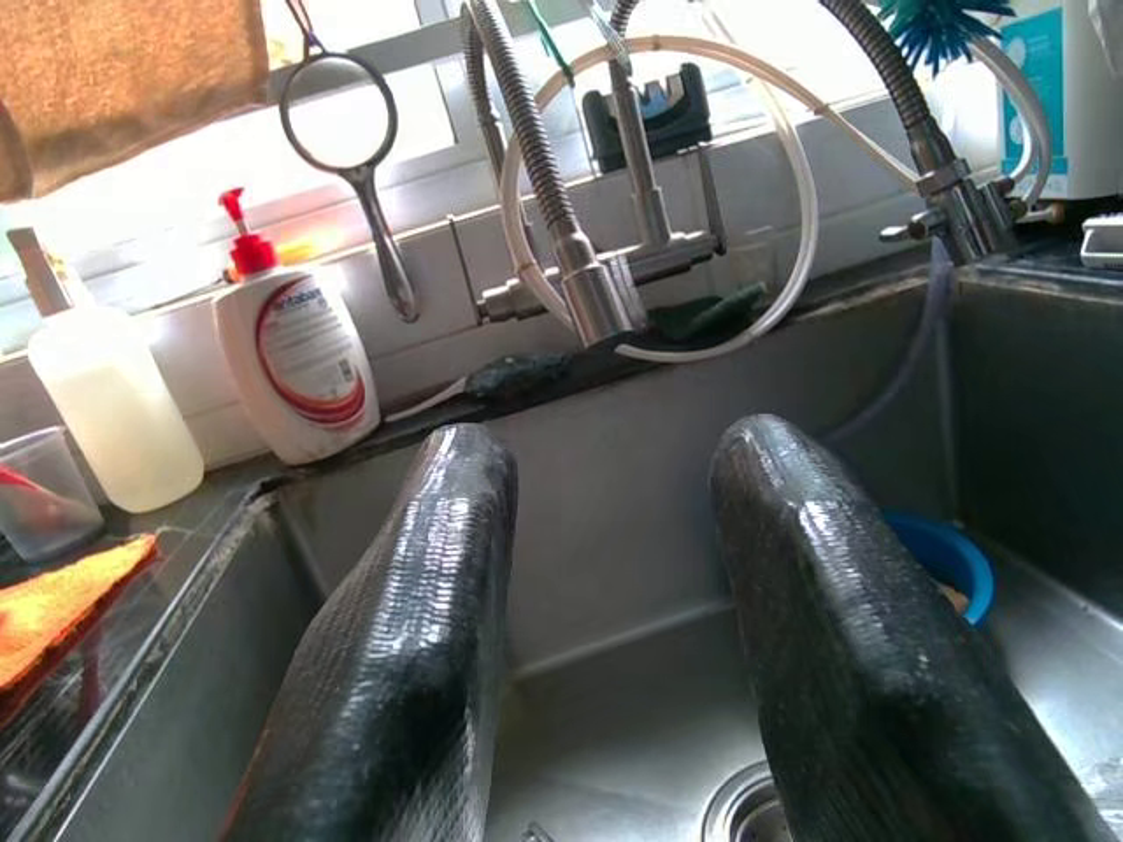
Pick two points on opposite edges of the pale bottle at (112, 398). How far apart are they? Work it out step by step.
Real size ≈ 19.4 cm
Endpoints: (28, 230), (165, 503)
Size in the image = √((165 − 28)² + (503 − 230)²) = 305 px
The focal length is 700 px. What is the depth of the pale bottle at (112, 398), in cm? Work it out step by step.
Depth = focal length × real size ÷ size in the image = 700 × 19.4 ÷ 305 = 44.5 cm
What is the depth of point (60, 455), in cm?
46.8
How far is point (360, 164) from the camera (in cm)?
49.7
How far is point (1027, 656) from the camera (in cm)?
43.3
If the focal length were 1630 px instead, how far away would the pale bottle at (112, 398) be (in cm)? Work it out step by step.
Depth = focal length × real size ÷ size in the image = 1630 × 19.4 ÷ 305 = 103.7 cm
